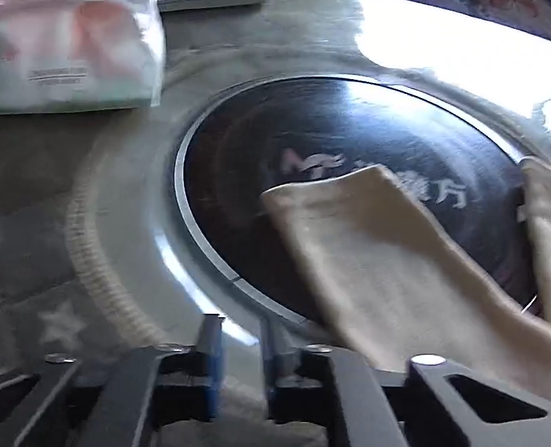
Q1. How far off is point 369,231 from point 485,260? I need it in meters. Tell me briefly.
A1. approx 0.067 m

Q2. How far off is point 304,384 from point 14,386? I need it in meters. Tell me briefly.
A2. approx 0.058 m

Q3. How far off is point 425,411 from point 308,229? I need it in meters. Tell me briefly.
A3. approx 0.168 m

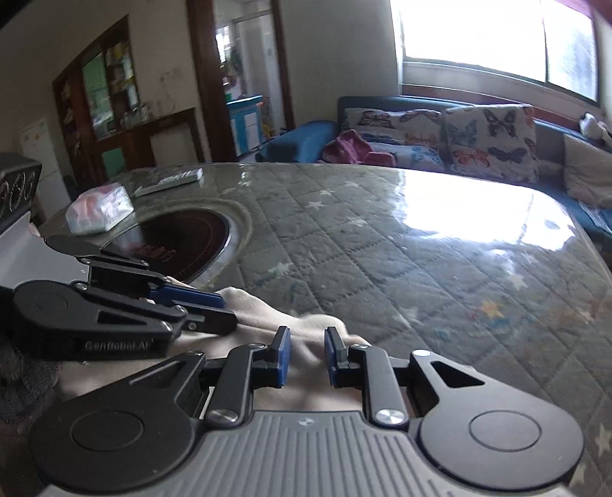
Q4. How far off is point 466,98 from point 152,100? I need it in meters. Tell me briefly.
A4. approx 2.779 m

Q5. How far off is point 187,204 from point 249,309? I need it in meters. Tell me briefly.
A5. approx 0.312 m

Q6. How far off is point 472,381 from point 123,317? I need it in meters. Tell me briefly.
A6. approx 0.148 m

